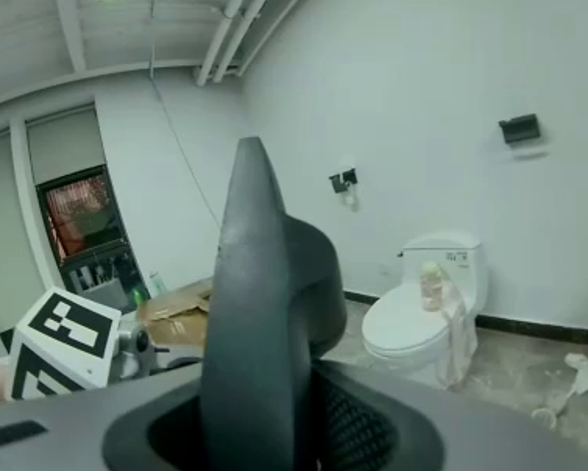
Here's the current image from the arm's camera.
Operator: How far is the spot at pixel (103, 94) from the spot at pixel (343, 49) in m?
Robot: roughly 2.17 meters
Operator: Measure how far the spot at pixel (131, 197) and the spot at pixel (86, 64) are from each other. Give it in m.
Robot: roughly 1.32 meters
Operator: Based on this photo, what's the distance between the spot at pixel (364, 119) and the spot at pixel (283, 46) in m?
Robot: roughly 1.05 meters
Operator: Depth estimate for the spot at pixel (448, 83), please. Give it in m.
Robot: roughly 0.95 meters
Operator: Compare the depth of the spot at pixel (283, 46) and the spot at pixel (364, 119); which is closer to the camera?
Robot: the spot at pixel (364, 119)
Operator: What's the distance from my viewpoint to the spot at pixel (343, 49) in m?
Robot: roughly 1.31 meters
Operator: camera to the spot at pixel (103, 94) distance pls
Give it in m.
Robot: roughly 1.67 meters
